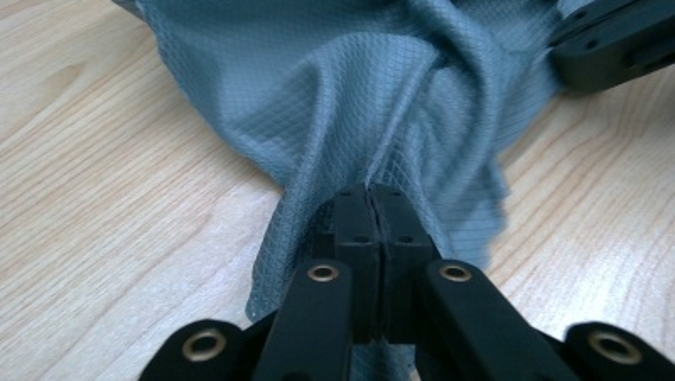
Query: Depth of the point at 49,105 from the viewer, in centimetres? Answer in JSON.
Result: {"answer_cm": 14.0}
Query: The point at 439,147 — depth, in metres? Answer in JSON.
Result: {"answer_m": 0.110}
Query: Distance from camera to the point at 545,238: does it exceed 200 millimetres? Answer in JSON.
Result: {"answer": false}
